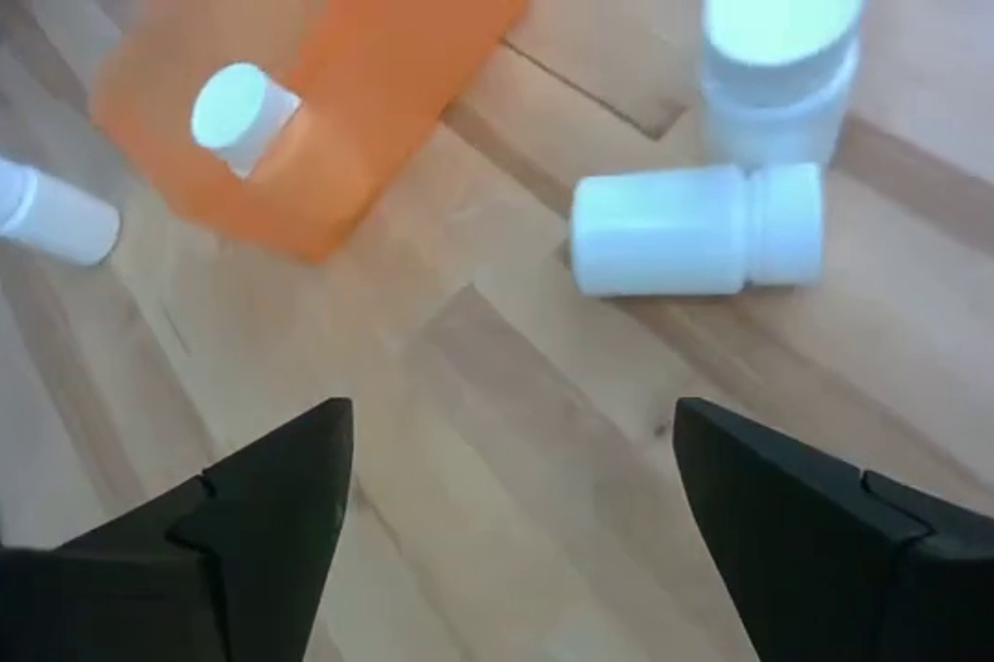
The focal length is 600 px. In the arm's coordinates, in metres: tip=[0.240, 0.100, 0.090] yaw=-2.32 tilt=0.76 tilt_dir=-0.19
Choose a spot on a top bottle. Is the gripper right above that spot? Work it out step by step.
Top bottle: at (267, 116)
Where the gripper would land: (646, 459)
Offset right in the picture ~ -0.112 m
Offset up in the picture ~ 0.121 m
Picture right, in the arm's axes = (cos(yaw), sin(yaw)) = (cos(-2.32), sin(-2.32)) = (-0.681, -0.732)
Picture up, in the arm's axes = (-sin(yaw), cos(yaw)) = (0.732, -0.681)
Move = offset right * picture right + offset up * picture up = -0.112 * (-0.681, -0.732) + 0.121 * (0.732, -0.681) = (0.165, 0.000) m
New position = tip + move = (0.240, 0.100) + (0.165, 0.000) = (0.405, 0.100) m
Length of the move = sqrt(0.165**2 + 0.000**2) = 0.165 m
Lined up (within 0.02 m)? 0.165 >= 0.02, so no
